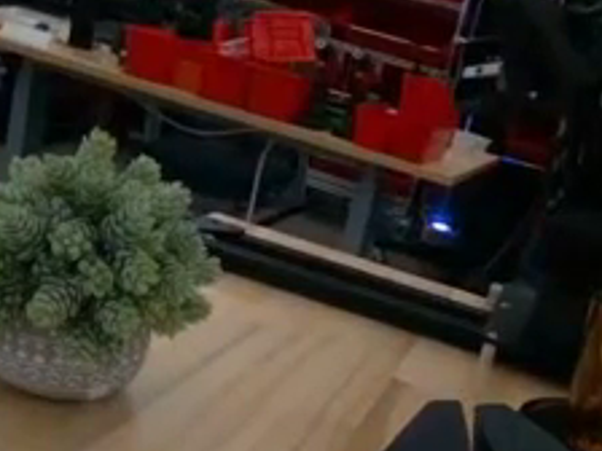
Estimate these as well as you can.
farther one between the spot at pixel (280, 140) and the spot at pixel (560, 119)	spot at pixel (280, 140)
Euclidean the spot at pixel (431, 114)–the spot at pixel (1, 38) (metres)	1.2
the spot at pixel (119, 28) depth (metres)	2.8
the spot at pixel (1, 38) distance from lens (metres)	2.6
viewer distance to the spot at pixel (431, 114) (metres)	2.3
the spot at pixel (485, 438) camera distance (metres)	0.1
